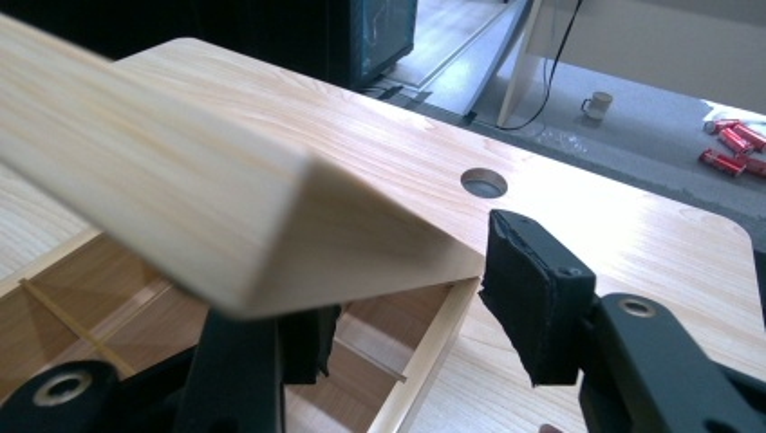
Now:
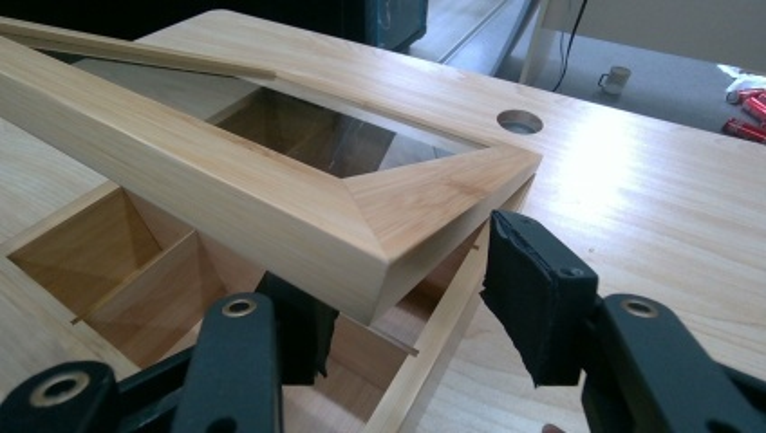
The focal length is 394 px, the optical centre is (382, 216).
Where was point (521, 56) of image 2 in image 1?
[506, 77]
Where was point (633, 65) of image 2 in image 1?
[615, 90]
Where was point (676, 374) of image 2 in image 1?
on the gripper
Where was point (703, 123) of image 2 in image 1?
[681, 153]
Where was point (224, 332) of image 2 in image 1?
on the gripper
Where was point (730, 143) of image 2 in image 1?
[694, 214]
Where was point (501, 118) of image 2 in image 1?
[466, 176]
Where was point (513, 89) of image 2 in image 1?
[481, 143]
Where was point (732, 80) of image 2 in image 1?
[709, 109]
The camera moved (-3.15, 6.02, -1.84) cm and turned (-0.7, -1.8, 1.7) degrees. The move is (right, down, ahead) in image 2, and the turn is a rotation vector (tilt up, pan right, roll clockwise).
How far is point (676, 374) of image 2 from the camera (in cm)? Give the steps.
Match in image 1: it moves with the camera, so can't triangulate
Estimated depth ≈ 5.2 cm
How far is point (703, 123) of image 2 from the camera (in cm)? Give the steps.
Match in image 1: (681, 153)
Lens distortion: small
Corrected for the turn = (681, 153) rotated by (0.7, 1.8, -1.7) degrees = (700, 137)
Shift in y = 137 - 123 = 14 px
Pixels from centre = 137 - 216 = -79 px
Depth = (focal length * move down - pixels from centre * move ahead) / shift = (394 * 6.02 - (-79) * (-1.84)) / 14 = (2371.88 - 145.36) / 14 = 2226.52 / 14 = 159.0 cm
